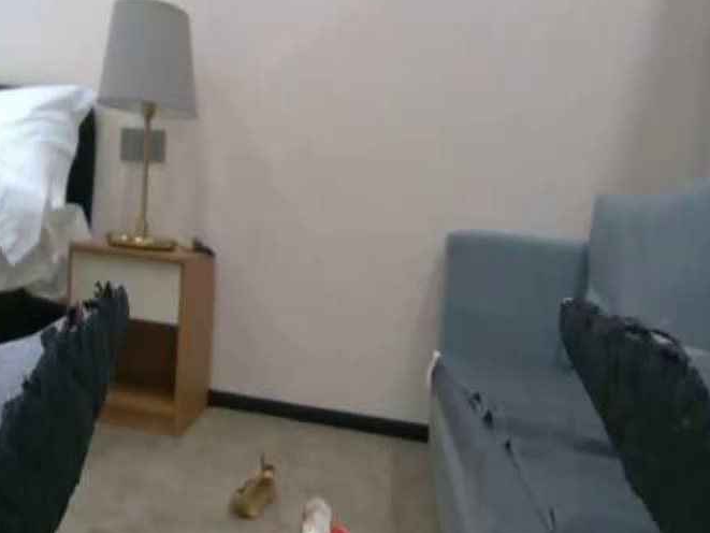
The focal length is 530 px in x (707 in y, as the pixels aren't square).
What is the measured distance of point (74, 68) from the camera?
76.63 inches

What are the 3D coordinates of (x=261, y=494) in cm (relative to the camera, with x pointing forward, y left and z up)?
(130.0, 23.9, -43.7)

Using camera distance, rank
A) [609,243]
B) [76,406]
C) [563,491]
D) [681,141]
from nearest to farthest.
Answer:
[76,406] < [563,491] < [609,243] < [681,141]

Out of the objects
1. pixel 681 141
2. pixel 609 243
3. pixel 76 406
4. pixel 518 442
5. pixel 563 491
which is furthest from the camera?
pixel 681 141

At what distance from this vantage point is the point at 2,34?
195.2cm

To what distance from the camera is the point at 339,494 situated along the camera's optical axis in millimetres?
1439

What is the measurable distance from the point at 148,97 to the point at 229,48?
415 mm

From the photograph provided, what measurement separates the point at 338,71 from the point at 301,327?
69.8 cm

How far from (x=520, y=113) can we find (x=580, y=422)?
3.545 ft

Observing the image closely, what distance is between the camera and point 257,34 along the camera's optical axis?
6.250 ft

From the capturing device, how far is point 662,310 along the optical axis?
4.290ft

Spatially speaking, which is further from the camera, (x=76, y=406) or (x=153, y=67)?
(x=153, y=67)

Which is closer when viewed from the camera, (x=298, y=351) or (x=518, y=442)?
(x=518, y=442)

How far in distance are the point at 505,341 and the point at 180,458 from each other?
1.041m

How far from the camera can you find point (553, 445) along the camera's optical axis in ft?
2.885

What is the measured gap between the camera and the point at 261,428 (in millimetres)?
1800

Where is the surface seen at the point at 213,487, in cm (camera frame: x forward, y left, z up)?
(136.0, 38.2, -44.6)

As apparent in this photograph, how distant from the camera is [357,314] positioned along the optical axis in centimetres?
190.9

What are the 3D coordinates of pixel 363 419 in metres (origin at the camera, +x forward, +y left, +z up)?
(1.915, -0.028, -0.421)

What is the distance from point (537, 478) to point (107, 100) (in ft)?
4.901

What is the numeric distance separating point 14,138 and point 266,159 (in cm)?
85.1

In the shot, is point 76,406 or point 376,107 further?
point 376,107

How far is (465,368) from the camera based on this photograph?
1367 mm
